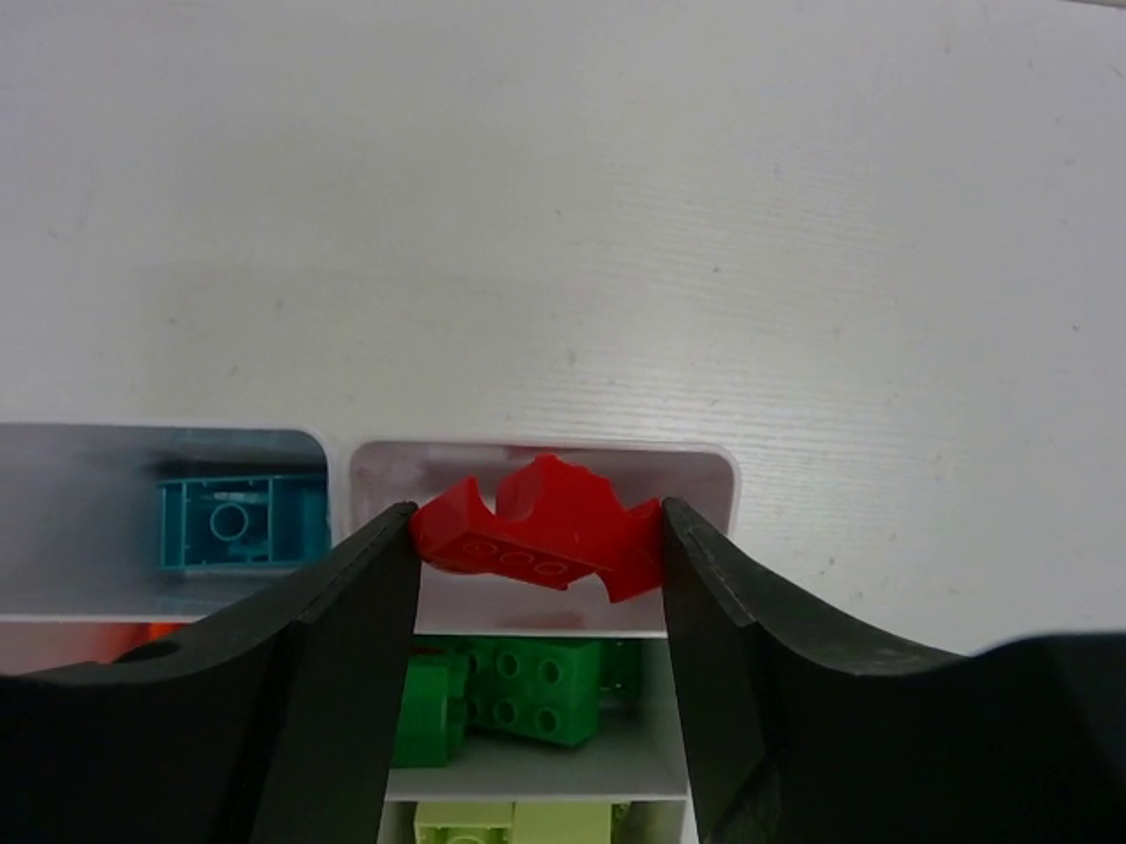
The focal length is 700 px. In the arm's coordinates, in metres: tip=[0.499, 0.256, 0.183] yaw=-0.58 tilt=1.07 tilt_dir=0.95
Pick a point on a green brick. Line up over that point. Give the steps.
Green brick: at (440, 822)
Spot straight below the gripper: (542, 516)
Offset right in the picture ≈ -0.029 m
Offset up in the picture ≈ -0.091 m
Picture right, in the arm's axes = (cos(yaw), sin(yaw)) = (cos(-0.58), sin(-0.58)) = (0.836, -0.548)
Picture up, in the arm's axes = (-sin(yaw), cos(yaw)) = (0.548, 0.836)
Move = offset right × picture right + offset up × picture up = -0.029 × (0.836, -0.548) + (-0.091) × (0.548, 0.836) = (-0.074, -0.060) m
Target = tip + move = (0.499, 0.256) + (-0.074, -0.060) = (0.425, 0.196) m
Distance to move = √((-0.074)² + (-0.060)²) = 0.095 m
Lined up to begin with (within 0.02 m)? 0.095 ≥ 0.02, so no
